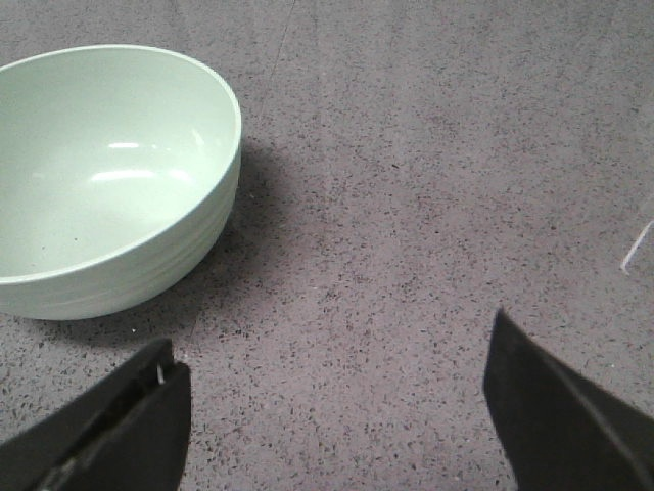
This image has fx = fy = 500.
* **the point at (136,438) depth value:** 3.5 in
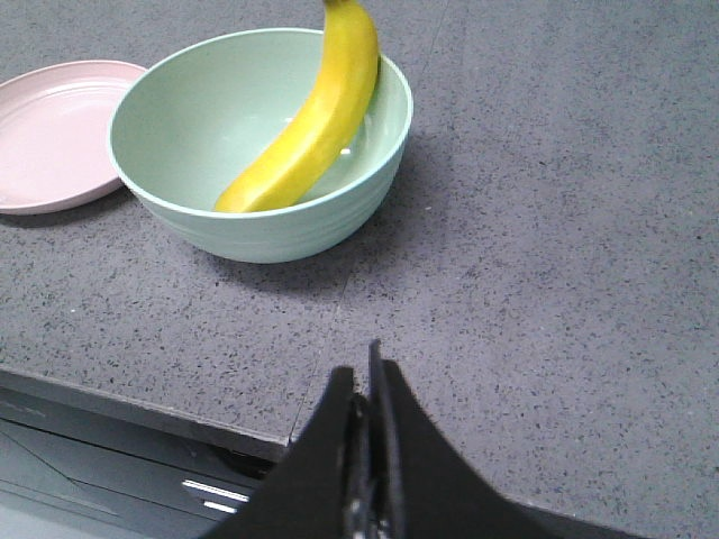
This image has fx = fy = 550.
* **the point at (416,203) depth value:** 17.1 in
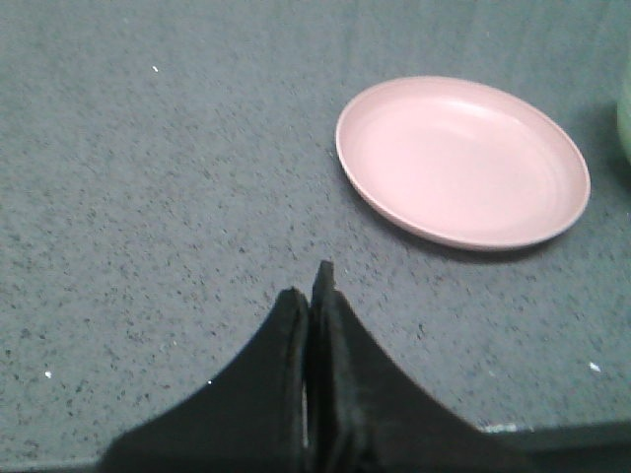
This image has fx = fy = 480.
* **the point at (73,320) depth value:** 11.5 in
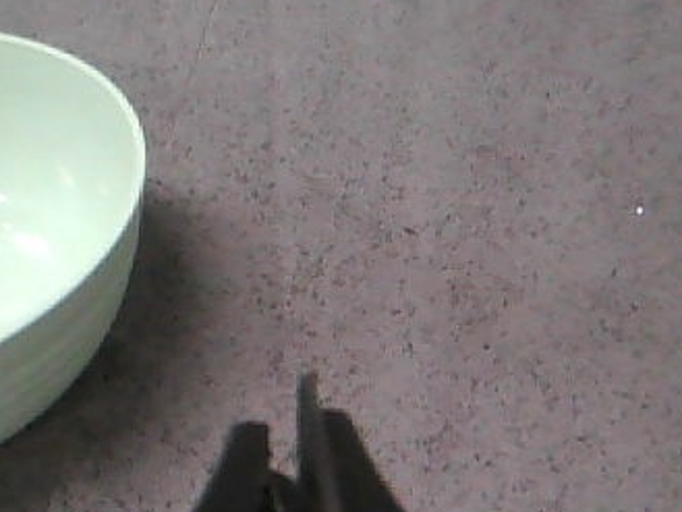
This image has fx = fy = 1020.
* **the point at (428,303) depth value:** 16.8 in
